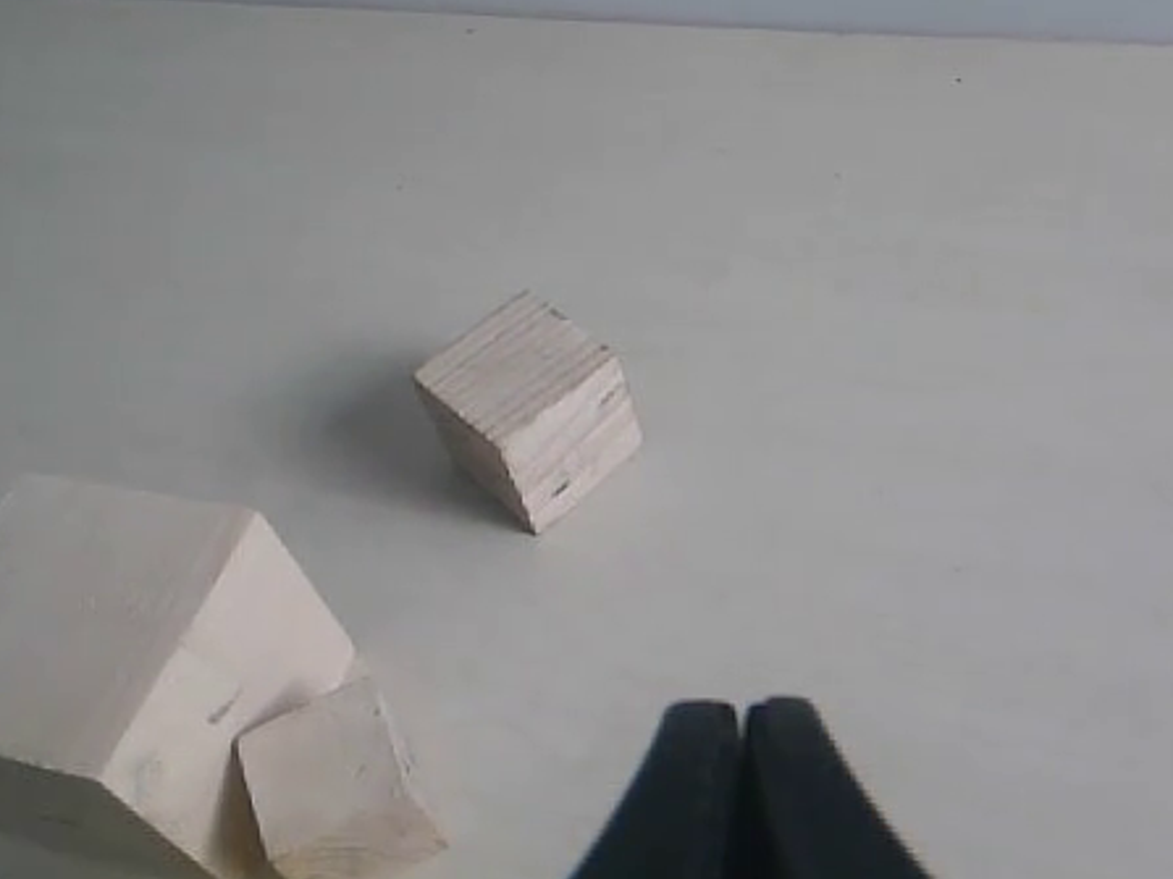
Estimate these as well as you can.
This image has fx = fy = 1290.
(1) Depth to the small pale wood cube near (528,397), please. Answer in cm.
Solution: 40.9 cm
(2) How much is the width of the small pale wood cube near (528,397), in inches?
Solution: 2.5 in
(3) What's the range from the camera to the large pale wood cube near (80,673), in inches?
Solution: 13.0 in
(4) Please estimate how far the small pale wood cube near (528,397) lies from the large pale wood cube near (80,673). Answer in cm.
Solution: 14.7 cm
